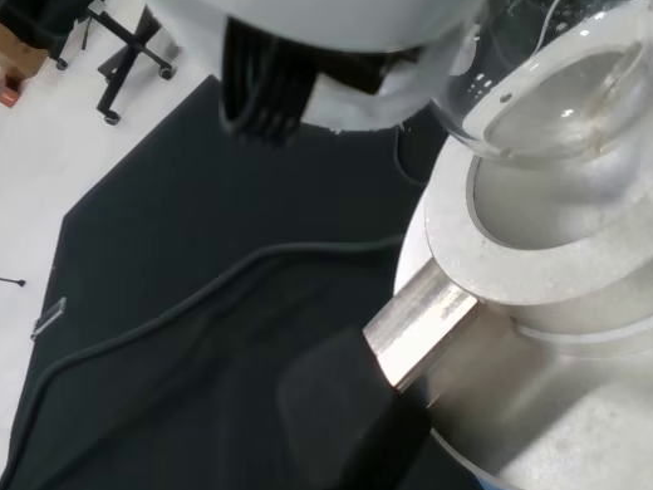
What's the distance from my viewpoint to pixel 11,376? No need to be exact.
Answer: 299 centimeters
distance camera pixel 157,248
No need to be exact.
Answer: 59 centimeters
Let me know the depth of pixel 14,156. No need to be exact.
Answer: 434 centimeters
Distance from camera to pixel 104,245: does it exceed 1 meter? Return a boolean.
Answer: false
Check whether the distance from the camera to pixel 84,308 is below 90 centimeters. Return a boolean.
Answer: true
